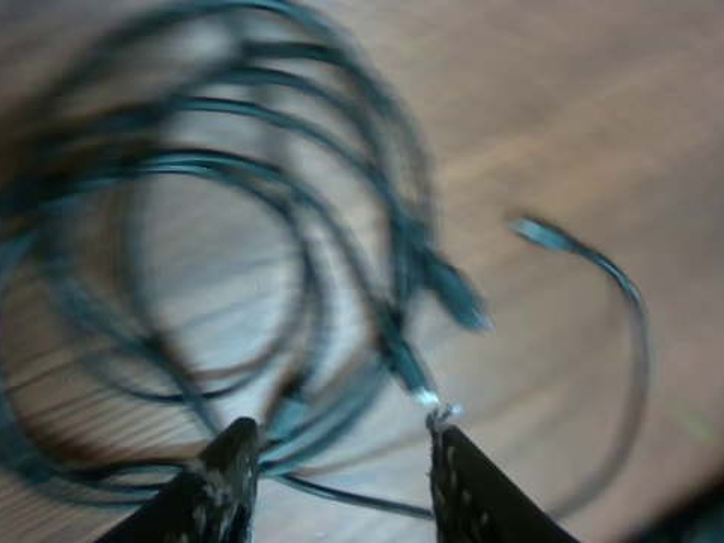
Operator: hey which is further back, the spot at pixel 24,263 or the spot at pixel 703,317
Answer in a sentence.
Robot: The spot at pixel 703,317 is the farther one.
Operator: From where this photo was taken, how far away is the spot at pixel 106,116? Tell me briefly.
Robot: Close to 14.9 cm.
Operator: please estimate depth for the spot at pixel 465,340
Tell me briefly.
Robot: 24.7 cm.
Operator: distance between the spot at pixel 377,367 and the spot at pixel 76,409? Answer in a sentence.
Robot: I get 12.5 cm.
